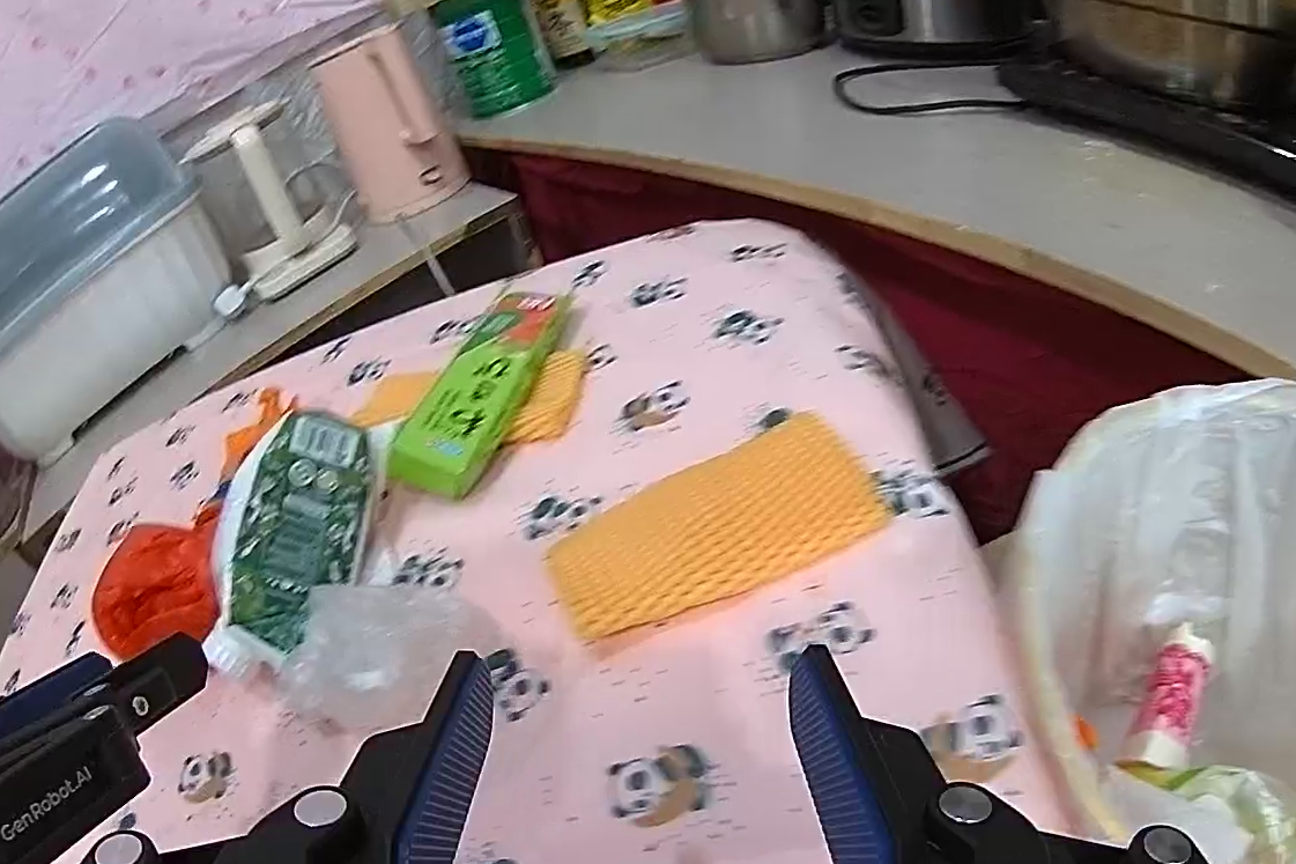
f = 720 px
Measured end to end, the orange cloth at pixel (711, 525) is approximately 134 millimetres.
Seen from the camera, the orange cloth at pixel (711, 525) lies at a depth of 280 millimetres.
